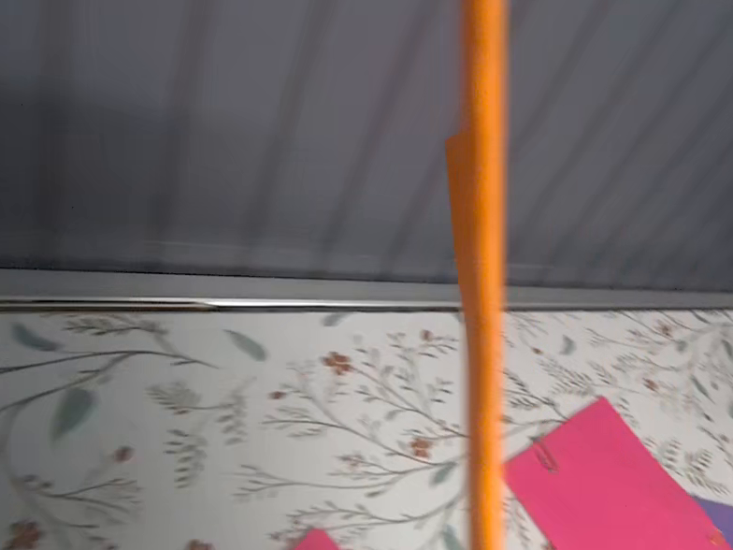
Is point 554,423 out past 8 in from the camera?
Yes
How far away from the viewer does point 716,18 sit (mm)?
Close to 428 mm.
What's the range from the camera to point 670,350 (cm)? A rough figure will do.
Roughly 58 cm.
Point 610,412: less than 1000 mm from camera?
Yes
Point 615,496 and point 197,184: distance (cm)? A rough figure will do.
Somewhere around 35 cm.
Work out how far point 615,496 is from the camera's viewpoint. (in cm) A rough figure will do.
I'd say 43 cm.
